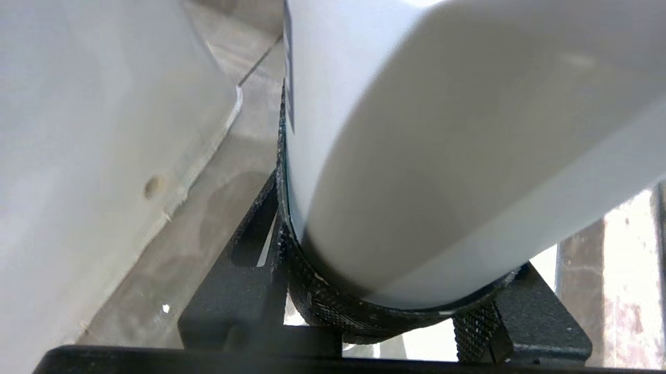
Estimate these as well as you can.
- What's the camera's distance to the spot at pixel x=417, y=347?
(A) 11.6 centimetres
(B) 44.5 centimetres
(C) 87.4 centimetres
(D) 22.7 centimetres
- D
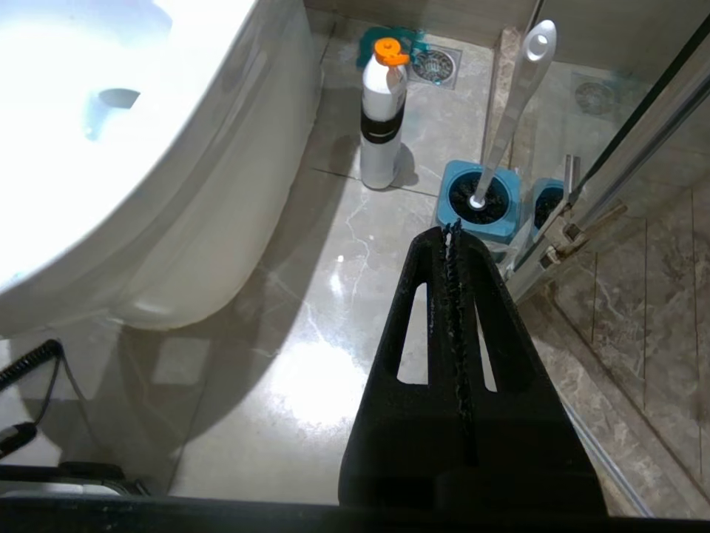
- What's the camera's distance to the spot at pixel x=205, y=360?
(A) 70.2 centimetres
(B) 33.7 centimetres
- A
